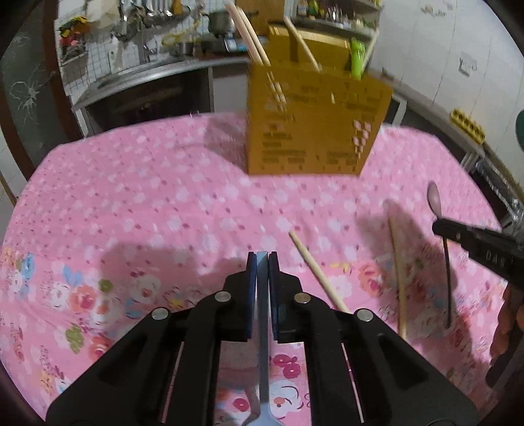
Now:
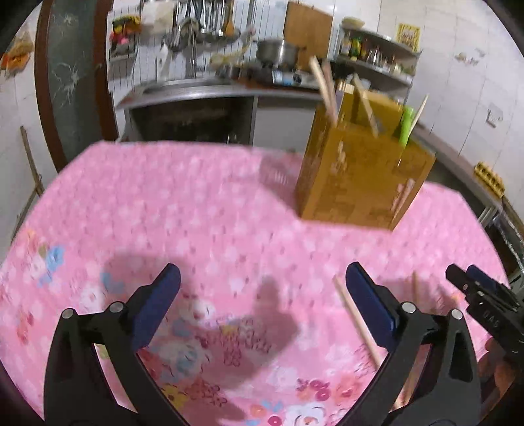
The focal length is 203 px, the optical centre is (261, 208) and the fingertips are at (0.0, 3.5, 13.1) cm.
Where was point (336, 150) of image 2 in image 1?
[268, 91]
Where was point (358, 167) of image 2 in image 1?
[300, 107]
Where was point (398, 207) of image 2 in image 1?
[360, 148]
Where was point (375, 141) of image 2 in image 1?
[314, 74]
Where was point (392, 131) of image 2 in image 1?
[341, 67]
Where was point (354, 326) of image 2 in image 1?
[319, 286]
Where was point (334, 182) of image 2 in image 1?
[275, 127]
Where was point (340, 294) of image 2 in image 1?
[298, 250]
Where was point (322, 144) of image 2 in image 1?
[250, 87]
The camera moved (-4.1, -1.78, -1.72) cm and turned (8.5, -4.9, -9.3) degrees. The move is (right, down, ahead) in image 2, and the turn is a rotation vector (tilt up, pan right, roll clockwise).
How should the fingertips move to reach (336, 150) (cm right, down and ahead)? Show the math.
In image 1: (268, 91)
Lens distortion: too large to triangulate
Depth ≈ 18.7 cm
Right of the camera ≈ 7.5 cm
Down from the camera ≈ -5.8 cm
From the fingertips = (right, down, depth) - fingertips = (7.5, -5.8, 18.7) - (0.0, 3.5, 13.1) = (7.5, -9.3, 5.6) cm
Between the fingers? no
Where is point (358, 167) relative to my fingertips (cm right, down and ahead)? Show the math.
In image 1: (300, 107)
Lens distortion: too large to triangulate
Depth ≈ 19.8 cm
Right of the camera ≈ 10.5 cm
Down from the camera ≈ -4.4 cm
From the fingertips = (right, down, depth) - fingertips = (10.5, -4.4, 19.8) - (0.0, 3.5, 13.1) = (10.5, -7.9, 6.7) cm
Between the fingers? no
